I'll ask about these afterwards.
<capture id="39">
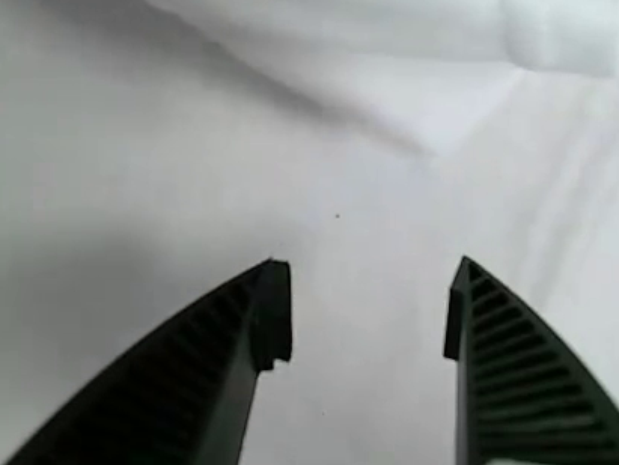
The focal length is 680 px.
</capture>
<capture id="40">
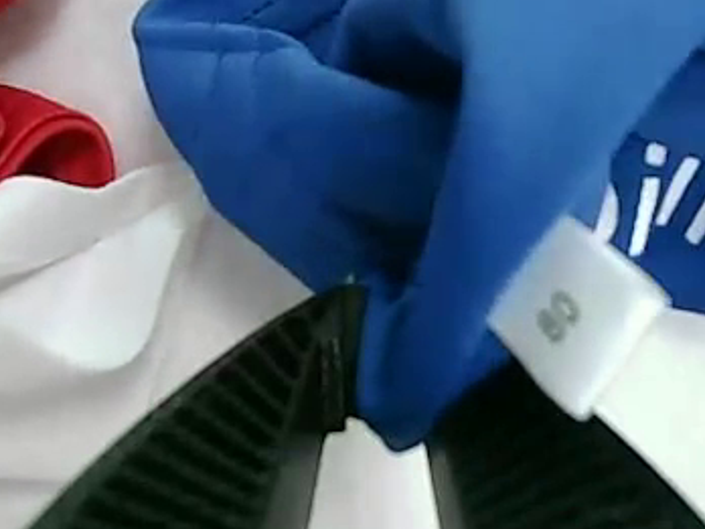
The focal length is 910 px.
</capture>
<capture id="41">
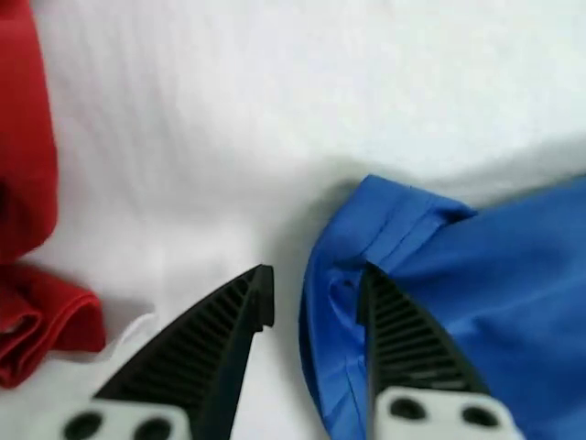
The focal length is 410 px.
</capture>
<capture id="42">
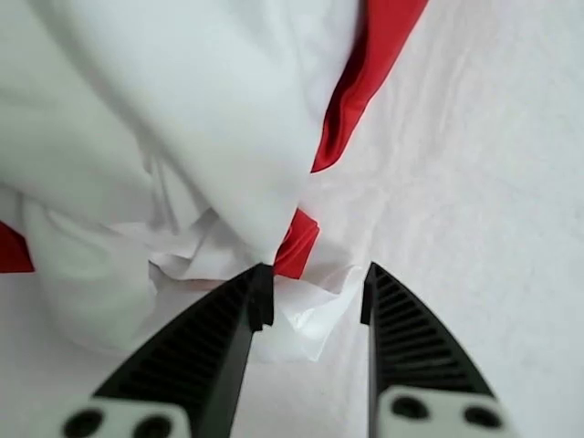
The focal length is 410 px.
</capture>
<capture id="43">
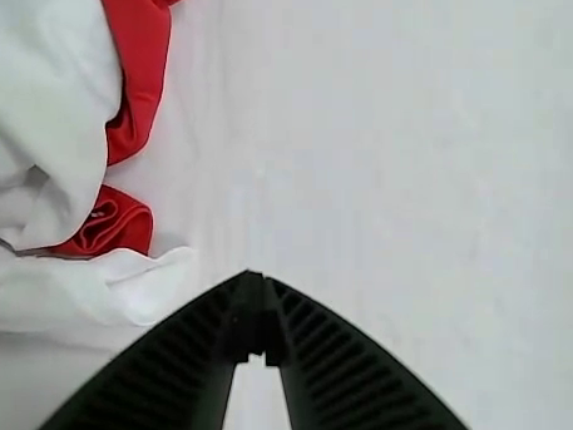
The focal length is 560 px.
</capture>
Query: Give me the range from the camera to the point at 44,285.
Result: 23.2 centimeters
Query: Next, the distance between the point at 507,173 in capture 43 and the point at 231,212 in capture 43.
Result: 12.7 centimeters
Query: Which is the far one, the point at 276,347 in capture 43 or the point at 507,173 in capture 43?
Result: the point at 507,173 in capture 43
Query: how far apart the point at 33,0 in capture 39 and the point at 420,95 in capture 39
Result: 8.6 centimeters
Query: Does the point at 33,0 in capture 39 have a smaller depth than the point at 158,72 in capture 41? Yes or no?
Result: no
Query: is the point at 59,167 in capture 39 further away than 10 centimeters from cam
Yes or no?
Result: yes
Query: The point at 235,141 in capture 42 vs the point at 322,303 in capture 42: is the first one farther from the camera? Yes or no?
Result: no
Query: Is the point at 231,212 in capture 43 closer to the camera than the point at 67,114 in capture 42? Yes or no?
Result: no
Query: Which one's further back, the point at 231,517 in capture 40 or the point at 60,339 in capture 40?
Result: the point at 60,339 in capture 40
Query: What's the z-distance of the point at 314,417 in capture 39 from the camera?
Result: 18.7 centimeters
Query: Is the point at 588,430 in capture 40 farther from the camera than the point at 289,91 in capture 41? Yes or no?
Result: no
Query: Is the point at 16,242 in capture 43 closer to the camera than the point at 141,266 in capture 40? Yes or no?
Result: no
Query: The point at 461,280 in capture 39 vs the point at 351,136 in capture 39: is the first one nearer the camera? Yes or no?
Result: yes
